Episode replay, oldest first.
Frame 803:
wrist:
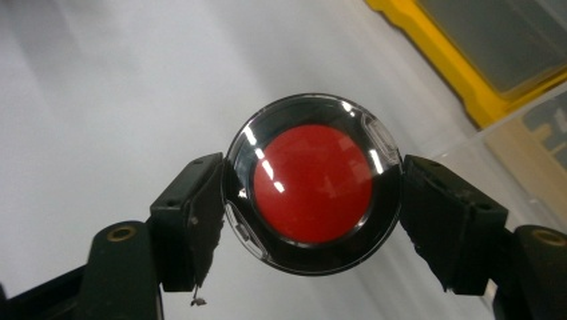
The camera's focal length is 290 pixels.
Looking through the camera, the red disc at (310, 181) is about 8.2 cm away.
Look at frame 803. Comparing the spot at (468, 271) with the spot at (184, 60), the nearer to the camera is the spot at (468, 271).
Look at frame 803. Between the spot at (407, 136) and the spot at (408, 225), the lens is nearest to the spot at (408, 225).
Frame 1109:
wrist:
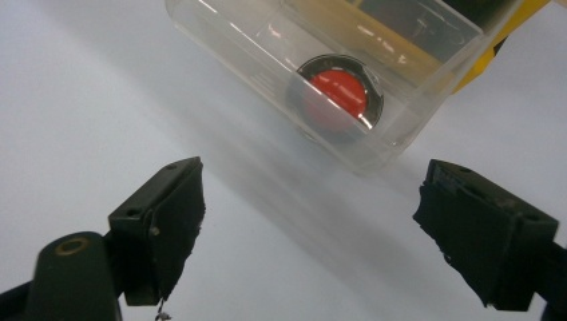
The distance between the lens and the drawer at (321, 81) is 18.7 cm.
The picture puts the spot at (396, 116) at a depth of 22.0 cm.
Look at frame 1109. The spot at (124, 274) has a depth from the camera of 6.7 cm.
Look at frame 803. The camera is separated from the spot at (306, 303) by 19.4 cm.
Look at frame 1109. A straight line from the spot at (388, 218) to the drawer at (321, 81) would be 10.6 cm long.
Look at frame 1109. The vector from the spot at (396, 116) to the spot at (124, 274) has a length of 20.5 cm.
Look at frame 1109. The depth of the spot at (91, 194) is 20.1 cm.
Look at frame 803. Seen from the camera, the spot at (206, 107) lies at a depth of 22.7 cm.
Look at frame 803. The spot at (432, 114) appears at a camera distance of 23.3 cm.
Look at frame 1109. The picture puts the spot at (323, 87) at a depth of 18.7 cm.
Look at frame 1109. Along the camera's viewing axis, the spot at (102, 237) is 6.6 cm out.
